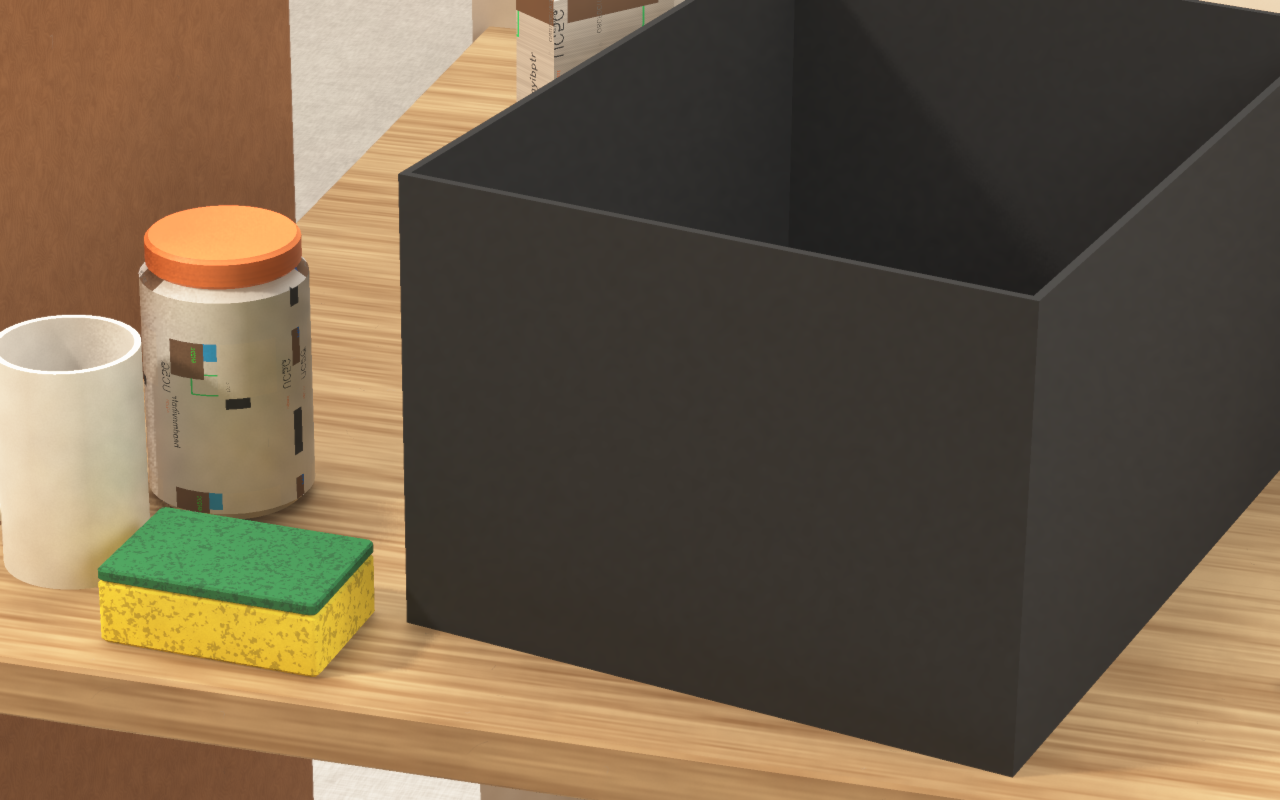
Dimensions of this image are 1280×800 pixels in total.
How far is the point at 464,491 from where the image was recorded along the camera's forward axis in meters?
1.69

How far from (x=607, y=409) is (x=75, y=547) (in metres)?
0.28

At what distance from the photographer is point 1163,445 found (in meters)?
1.71

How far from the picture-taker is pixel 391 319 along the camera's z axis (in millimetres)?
2063

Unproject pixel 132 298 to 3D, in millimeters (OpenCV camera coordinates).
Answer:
(-317, -63, 2361)

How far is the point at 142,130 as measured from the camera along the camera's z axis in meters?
2.35

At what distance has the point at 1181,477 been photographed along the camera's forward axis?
5.729 ft

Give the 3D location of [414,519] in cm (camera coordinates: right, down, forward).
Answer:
(-10.2, 5.4, 171.3)

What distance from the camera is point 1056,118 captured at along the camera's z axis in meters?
1.93

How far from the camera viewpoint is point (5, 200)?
215.5 cm

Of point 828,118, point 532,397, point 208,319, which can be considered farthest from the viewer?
point 828,118

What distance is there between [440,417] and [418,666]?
113 millimetres

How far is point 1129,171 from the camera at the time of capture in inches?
75.82

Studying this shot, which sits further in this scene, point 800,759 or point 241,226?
point 241,226

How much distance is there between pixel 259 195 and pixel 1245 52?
889 millimetres

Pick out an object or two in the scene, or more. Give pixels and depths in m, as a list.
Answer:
- jar (227, 361): 1.793 m

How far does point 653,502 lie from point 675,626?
5.9 centimetres

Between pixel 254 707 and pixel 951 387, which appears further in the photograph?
pixel 254 707
